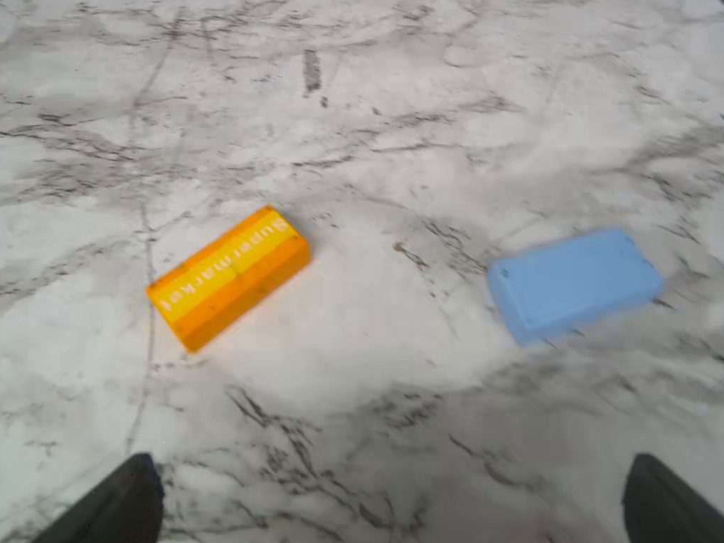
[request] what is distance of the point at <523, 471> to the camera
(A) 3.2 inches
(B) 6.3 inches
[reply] (B) 6.3 inches
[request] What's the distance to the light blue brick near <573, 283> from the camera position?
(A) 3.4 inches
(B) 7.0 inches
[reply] (B) 7.0 inches
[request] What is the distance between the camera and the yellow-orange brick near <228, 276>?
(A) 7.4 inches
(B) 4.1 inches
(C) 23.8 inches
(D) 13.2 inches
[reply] (A) 7.4 inches
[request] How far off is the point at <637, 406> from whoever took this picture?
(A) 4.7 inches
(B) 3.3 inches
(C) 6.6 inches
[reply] (C) 6.6 inches
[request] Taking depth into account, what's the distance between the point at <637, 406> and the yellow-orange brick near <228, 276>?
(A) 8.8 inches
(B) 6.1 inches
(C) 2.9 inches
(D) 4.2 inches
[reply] (B) 6.1 inches
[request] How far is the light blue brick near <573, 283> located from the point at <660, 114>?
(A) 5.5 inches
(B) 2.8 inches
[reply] (A) 5.5 inches
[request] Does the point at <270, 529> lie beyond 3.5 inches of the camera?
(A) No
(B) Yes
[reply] (B) Yes
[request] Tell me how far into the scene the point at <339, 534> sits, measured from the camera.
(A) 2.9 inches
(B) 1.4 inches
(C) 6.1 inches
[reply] (C) 6.1 inches
